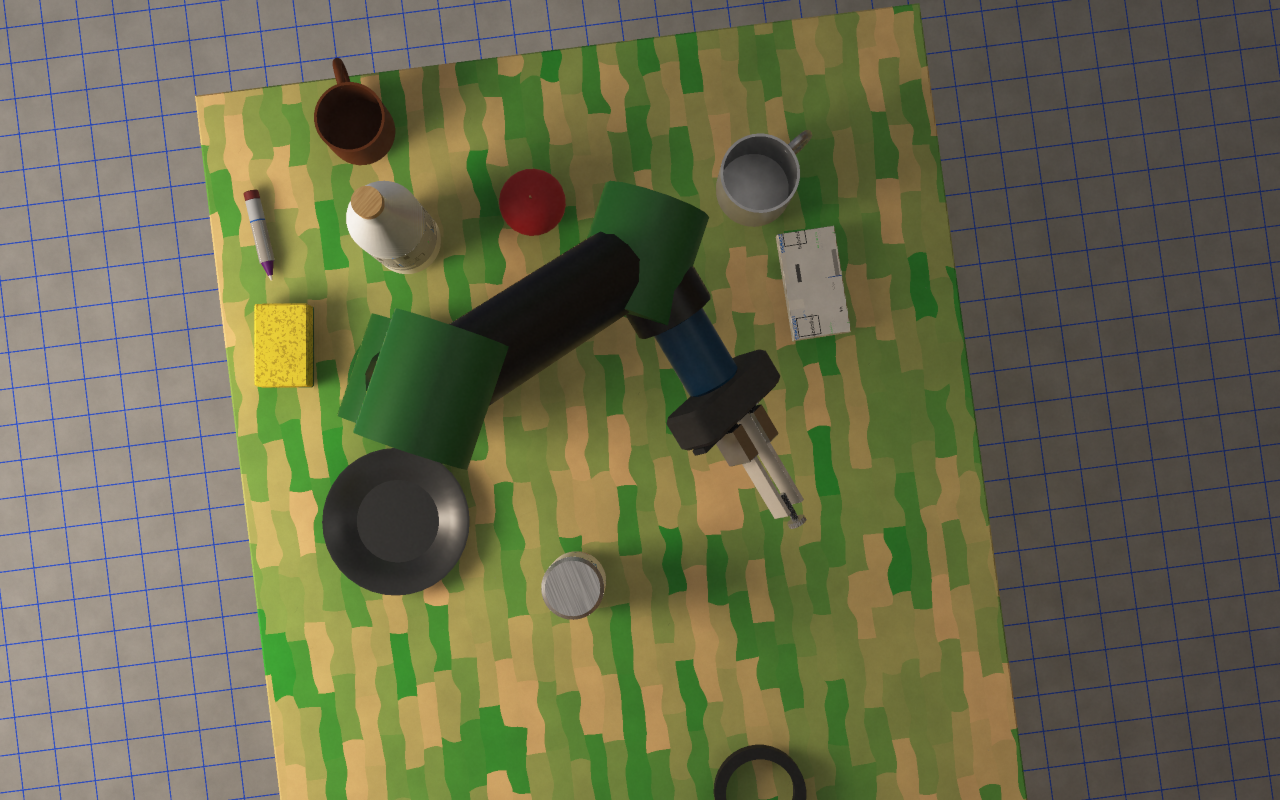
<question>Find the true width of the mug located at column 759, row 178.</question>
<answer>0.09 m</answer>
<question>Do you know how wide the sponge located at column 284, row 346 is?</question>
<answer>0.06 m</answer>
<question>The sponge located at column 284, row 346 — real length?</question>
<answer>0.09 m</answer>
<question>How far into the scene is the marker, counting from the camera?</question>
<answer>1.99 m</answer>
